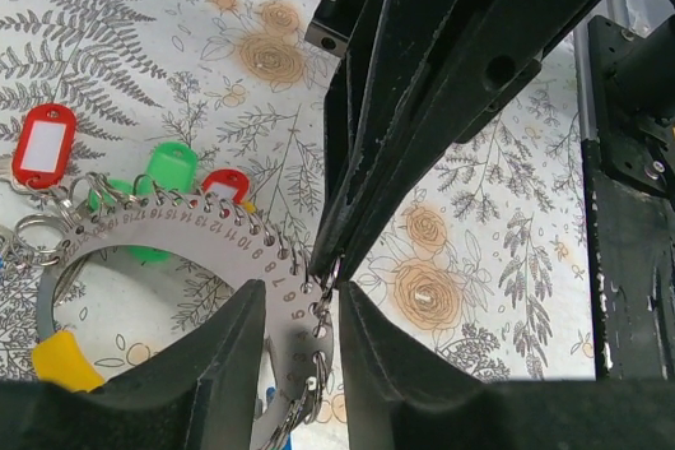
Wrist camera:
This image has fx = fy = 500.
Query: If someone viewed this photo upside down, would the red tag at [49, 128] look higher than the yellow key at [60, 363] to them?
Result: no
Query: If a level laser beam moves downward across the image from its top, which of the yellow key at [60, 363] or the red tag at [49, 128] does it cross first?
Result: the red tag
